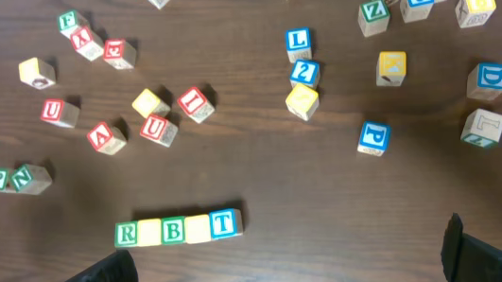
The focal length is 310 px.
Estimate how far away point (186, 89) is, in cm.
43.2
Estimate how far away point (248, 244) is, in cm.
37.1
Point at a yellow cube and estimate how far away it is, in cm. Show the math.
Position in the image: (302, 100)
Edge pixels: (294, 114), (311, 89)
Size in pixels = sqrt((311 - 294)**2 + (114 - 89)**2) = 30 px
Physical size ~ 3.6 cm
Distance from the camera = focal length * physical size / size in pixels = 310 * 3.6 / 30 = 37.2 cm
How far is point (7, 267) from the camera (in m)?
0.414
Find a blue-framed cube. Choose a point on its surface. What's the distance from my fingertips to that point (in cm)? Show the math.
Where the fingertips would meet: at (283, 270), depth ~ 9.5 cm
Blue-framed cube: at (373, 143), depth ~ 34.5 cm
Ahead = object depth - fingertip depth = 34.5 - 9.5 = 25.0 cm
Right of the fingertips ~ 10.1 cm
Down from the fingertips ~ -5.1 cm
Total distance = sqrt(ahead**2 + right**2 + down**2) = sqrt(25.0**2 + 10.1**2 + (-5.1)**2) = 27.4 cm
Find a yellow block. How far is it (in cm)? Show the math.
Position in the image: (148, 226)
Edge pixels: (149, 220), (149, 245)
Size in pixels = 245 - 220 = 25 px
Physical size ~ 3.0 cm
Distance from the camera = focal length * physical size / size in pixels = 310 * 3.0 / 25 = 37.2 cm
